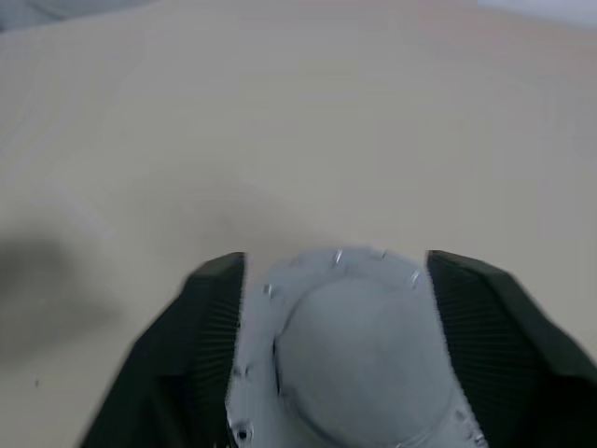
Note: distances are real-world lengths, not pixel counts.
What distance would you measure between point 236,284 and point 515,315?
5.9 centimetres

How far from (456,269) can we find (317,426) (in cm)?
5.4

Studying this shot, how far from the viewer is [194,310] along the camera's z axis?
2.65 inches

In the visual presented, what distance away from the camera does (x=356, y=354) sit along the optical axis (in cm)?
10.5

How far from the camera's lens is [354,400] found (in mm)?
97

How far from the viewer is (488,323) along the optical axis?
71 millimetres

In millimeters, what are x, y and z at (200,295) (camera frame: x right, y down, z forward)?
(-18, 14, 71)

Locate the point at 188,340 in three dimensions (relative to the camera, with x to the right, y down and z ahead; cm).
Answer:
(-1.8, 1.9, 6.2)

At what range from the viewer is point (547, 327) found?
64 mm

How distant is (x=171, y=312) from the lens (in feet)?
0.22

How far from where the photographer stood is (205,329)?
66 millimetres

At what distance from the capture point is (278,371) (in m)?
0.11

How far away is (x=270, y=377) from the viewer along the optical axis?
10.5 centimetres

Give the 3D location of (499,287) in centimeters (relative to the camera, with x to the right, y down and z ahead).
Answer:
(4.0, 1.3, 7.2)
